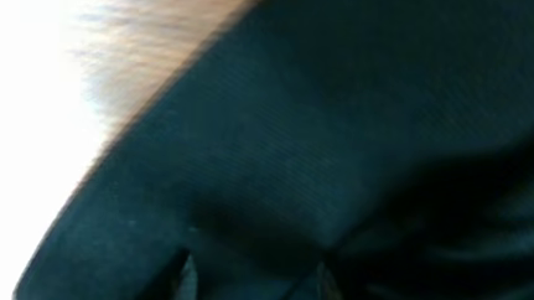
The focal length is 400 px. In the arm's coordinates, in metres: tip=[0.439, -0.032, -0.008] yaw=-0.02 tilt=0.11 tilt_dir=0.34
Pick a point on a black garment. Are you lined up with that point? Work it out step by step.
Black garment: pixel (397, 144)
Where the gripper would land: (253, 267)
Gap right in the picture ≈ 0.029 m
Gap up in the picture ≈ 0.033 m
Picture right, in the arm's axes = (cos(yaw), sin(yaw)) = (cos(-0.02), sin(-0.02)) = (1.000, -0.020)
Picture up, in the arm's axes = (-sin(yaw), cos(yaw)) = (0.020, 1.000)
Move = gap right × picture right + gap up × picture up = 0.029 × (1.000, -0.020) + 0.033 × (0.020, 1.000) = (0.030, 0.032) m
Target = tip + move = (0.439, -0.032) + (0.030, 0.032) = (0.469, 0.000) m
Length of the move = √(0.030² + 0.032²) = 0.044 m
Lined up (within 0.02 m)? 0.044 ≥ 0.02, so no
